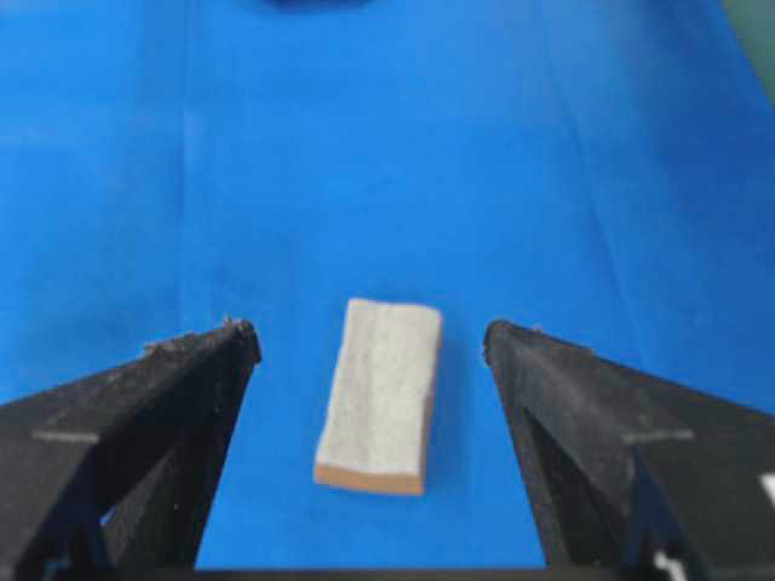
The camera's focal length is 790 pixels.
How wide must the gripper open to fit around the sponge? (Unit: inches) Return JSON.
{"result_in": 2.2}

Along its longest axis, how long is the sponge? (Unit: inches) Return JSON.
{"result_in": 4.3}

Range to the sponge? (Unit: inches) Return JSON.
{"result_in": 16.8}

